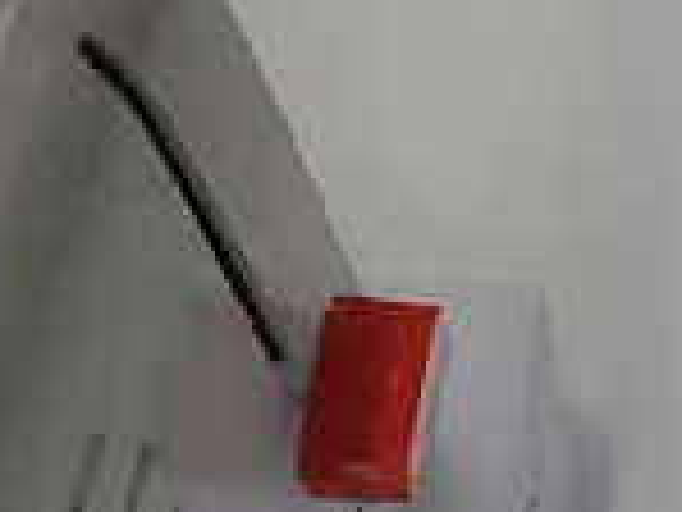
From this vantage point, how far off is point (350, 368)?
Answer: roughly 24.6 cm
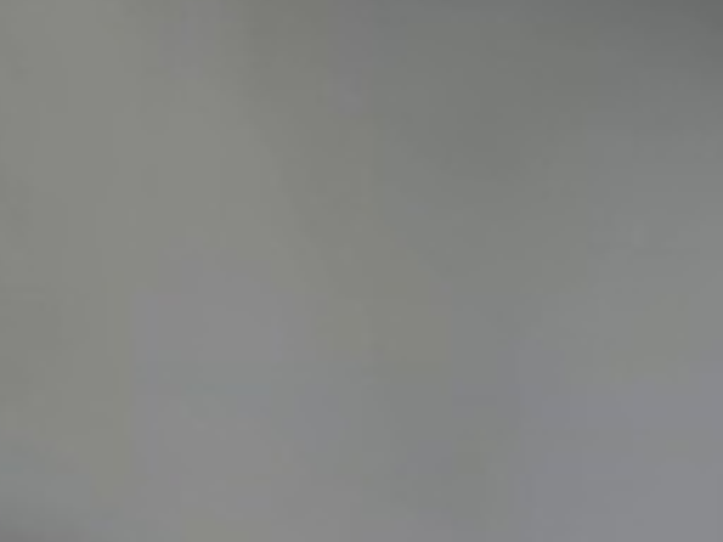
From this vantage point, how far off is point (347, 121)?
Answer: roughly 19.3 cm
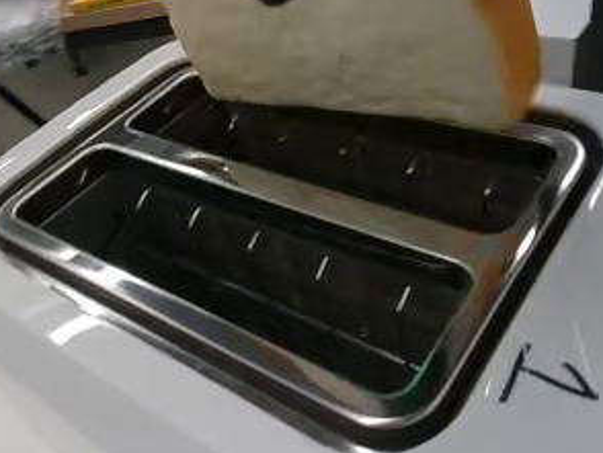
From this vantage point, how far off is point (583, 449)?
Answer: roughly 10.7 cm
